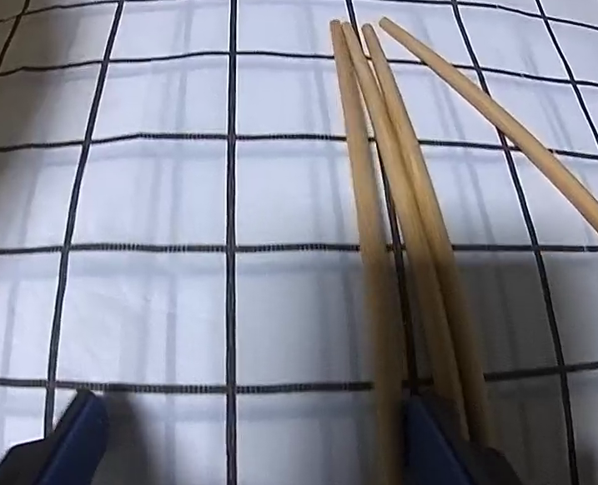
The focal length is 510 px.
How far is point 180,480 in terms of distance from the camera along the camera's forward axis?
11.1cm

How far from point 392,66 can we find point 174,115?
81 millimetres

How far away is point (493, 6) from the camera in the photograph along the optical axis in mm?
200

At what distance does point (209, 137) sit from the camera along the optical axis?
0.16 metres

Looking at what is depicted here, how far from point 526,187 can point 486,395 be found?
7.3cm

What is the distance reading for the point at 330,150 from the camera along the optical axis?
0.519ft

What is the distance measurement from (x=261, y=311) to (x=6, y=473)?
0.08m

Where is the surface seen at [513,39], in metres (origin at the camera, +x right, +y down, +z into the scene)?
(0.093, -0.087, 0.194)

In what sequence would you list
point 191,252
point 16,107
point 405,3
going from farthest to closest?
point 405,3, point 16,107, point 191,252

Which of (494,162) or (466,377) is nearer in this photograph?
(466,377)

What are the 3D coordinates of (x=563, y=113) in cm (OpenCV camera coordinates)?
(10.5, -5.1, 17.9)

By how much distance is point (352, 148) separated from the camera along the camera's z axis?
15.7cm

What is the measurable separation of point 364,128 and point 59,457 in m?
0.13

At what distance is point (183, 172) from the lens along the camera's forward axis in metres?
0.15

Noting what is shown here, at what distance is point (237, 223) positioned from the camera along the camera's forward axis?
144 mm

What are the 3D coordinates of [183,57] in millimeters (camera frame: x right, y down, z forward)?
(-40, -67, 173)

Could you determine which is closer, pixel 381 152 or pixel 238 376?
pixel 238 376

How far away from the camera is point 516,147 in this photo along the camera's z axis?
0.550 feet

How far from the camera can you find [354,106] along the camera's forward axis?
0.545 ft

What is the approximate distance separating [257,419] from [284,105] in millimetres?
100

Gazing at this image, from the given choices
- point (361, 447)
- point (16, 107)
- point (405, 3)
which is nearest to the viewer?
point (361, 447)

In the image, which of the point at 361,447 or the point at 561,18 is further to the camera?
the point at 561,18

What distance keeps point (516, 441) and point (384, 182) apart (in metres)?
0.09
